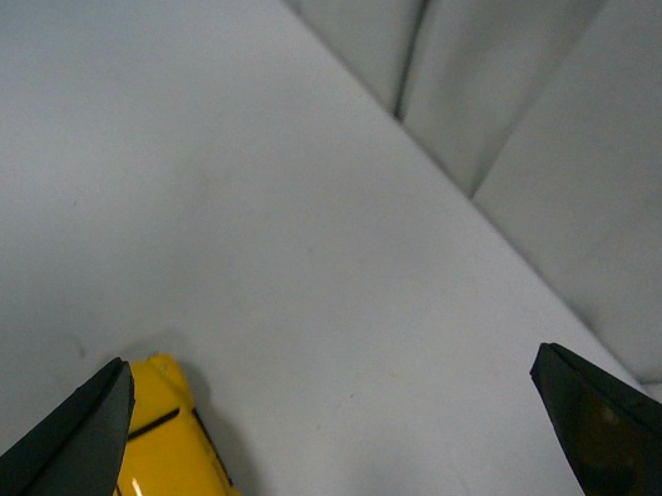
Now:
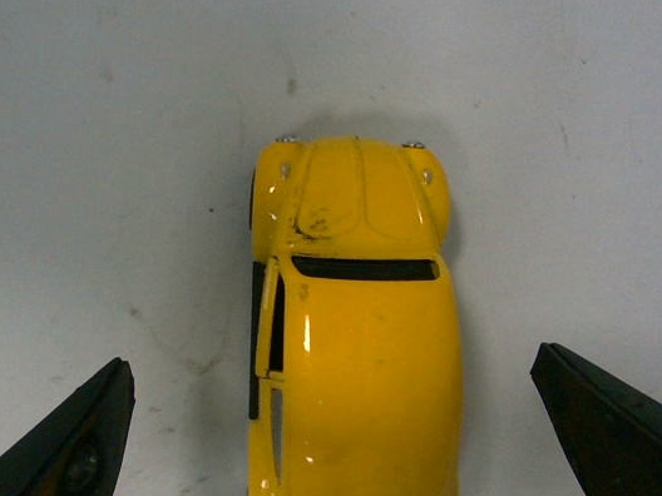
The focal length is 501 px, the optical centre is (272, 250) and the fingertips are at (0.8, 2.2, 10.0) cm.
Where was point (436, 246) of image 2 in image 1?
[182, 398]
